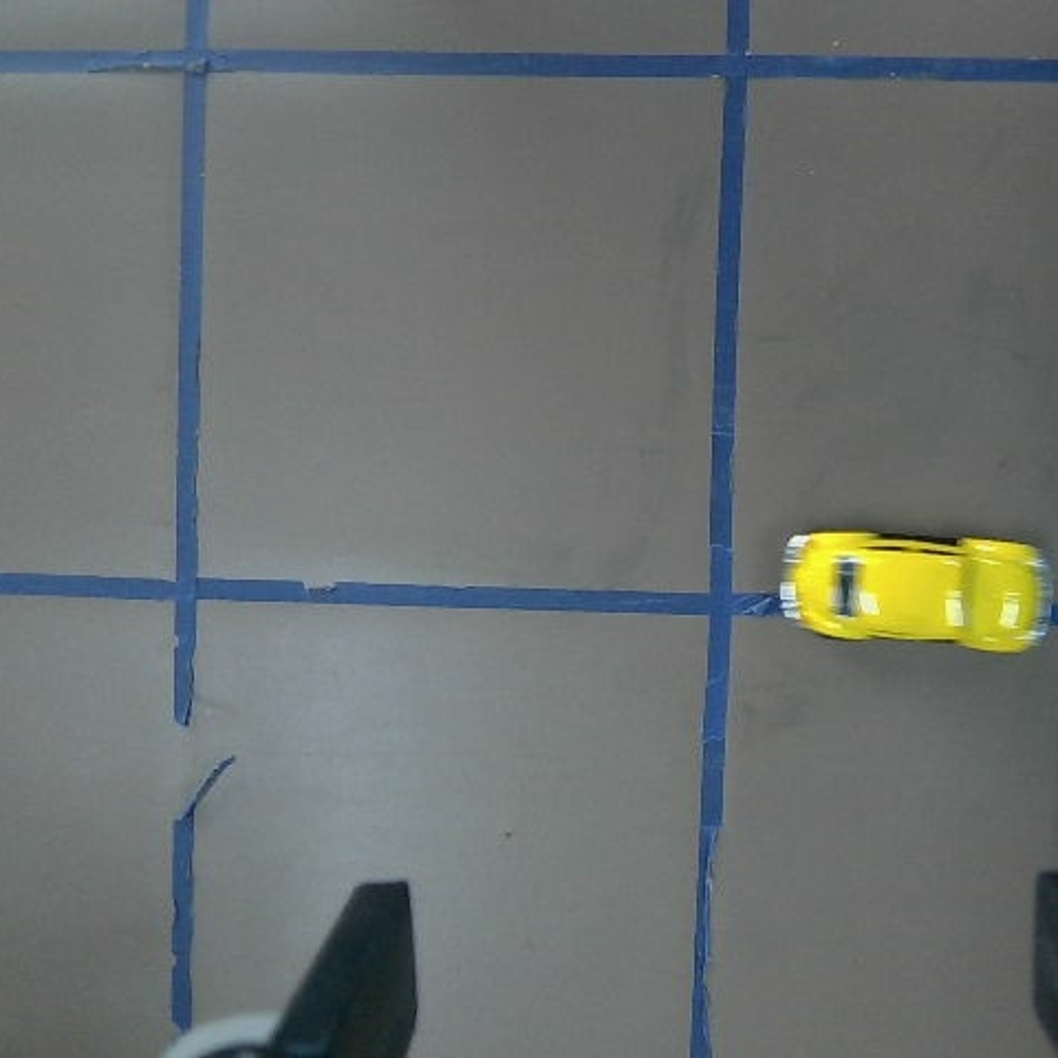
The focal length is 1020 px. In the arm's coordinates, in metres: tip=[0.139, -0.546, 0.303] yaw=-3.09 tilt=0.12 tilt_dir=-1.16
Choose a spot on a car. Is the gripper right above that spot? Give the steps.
Car: pixel (977, 594)
Where the gripper would land: (700, 666)
Gap right in the picture ≈ 0.117 m
Gap up in the picture ≈ 0.033 m
Picture right, in the arm's axes = (cos(yaw), sin(yaw)) = (cos(-3.09), sin(-3.09)) = (-0.999, -0.052)
Picture up, in the arm's axes = (-sin(yaw), cos(yaw)) = (0.052, -0.999)
Move = gap right × picture right + gap up × picture up = 0.117 × (-0.999, -0.052) + 0.033 × (0.052, -0.999) = (-0.115, -0.039) m
Target = tip + move = (0.139, -0.546) + (-0.115, -0.039) = (0.024, -0.585) m
Distance to move = √((-0.115)² + (-0.039)²) = 0.121 m
Lined up (within 0.02 m)? 0.121 ≥ 0.02, so no
